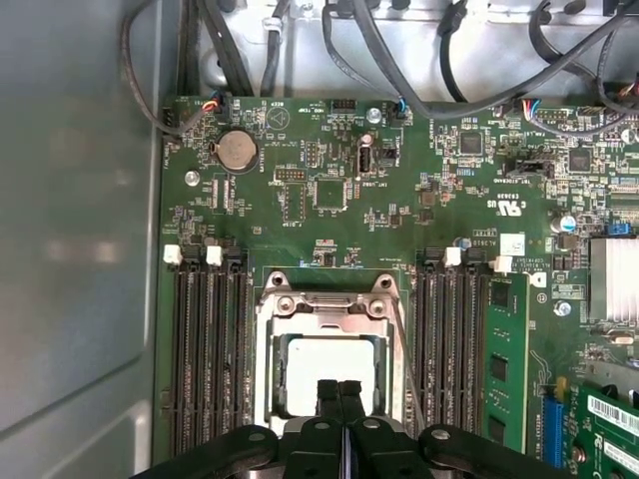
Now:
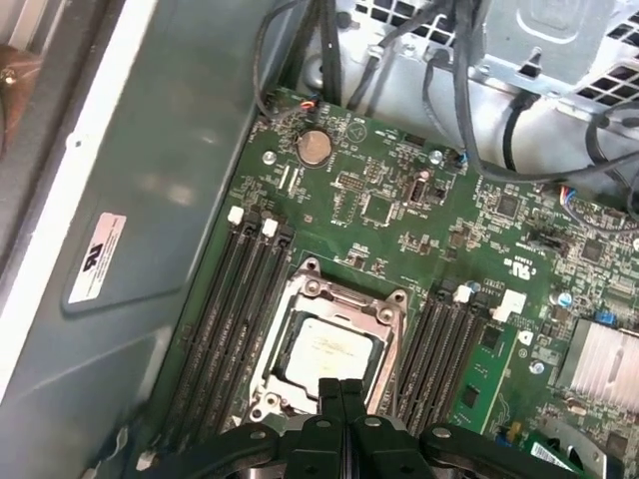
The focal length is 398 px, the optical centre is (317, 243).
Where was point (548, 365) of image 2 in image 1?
[574, 302]
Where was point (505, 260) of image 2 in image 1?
[488, 203]
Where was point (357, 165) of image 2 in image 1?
[291, 153]
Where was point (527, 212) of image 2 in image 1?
[494, 141]
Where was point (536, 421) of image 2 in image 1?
[582, 368]
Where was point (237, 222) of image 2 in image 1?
[176, 261]
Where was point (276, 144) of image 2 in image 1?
[194, 160]
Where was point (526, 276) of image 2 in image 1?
[517, 213]
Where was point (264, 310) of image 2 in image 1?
[242, 347]
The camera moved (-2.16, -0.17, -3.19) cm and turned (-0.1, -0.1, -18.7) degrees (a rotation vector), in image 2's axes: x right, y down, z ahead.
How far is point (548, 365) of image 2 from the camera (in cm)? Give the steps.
Same point in image 1: (574, 302)
Lens distortion: small
With the camera's turn undone = (574, 302) rotated by (0.1, 0.1, 18.7) degrees = (542, 381)
Shift in y = 381 - 365 = 16 px
Pixels from centre = 381 - 243 = 138 px
Depth = (focal length × move down - pixels from centre × move ahead) / shift = (398 × (-0.17) - 138 × (-3.19)) / 16 = (-67.66 - (-440.22)) / 16 = 372.56 / 16 = 23.3 cm
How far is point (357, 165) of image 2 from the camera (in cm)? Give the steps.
Same point in image 1: (291, 153)
Lens distortion: small
With the camera's turn undone = (291, 153) rotated by (0.1, 0.1, 18.7) degrees = (322, 149)
Shift in x = 322 - 357 = -35 px
Pixels from centre = 322 - 317 = 5 px
Depth = (focal length × move right - pixels from centre × move ahead) / shift = (398 × (-2.16) - 5 × (-3.19)) / (-35) = (-859.68 - (-15.95)) / (-35) = -843.73 / (-35) = 24.1 cm
